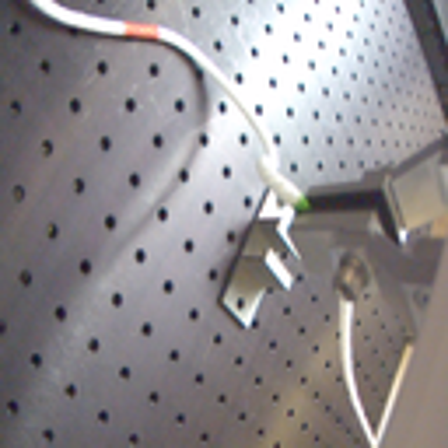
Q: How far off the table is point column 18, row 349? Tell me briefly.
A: It's 0.0 centimeters up.
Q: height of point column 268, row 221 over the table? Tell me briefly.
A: Its height is 1.5 centimeters.
